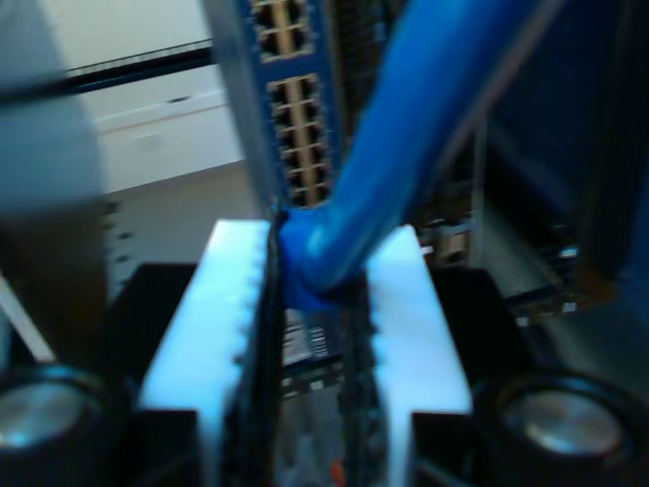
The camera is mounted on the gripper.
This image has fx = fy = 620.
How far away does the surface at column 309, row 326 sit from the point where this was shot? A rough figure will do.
45 centimeters
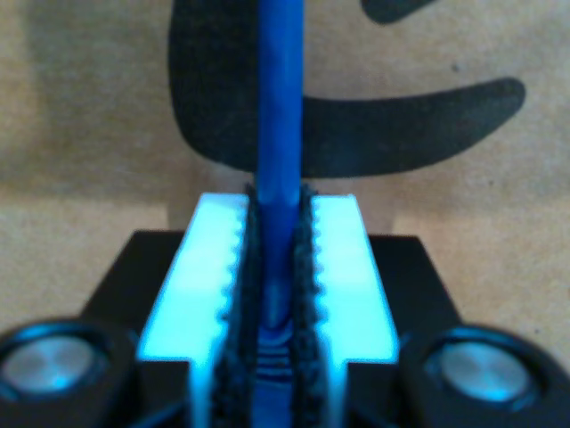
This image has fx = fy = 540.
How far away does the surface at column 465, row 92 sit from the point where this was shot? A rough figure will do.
13 centimeters
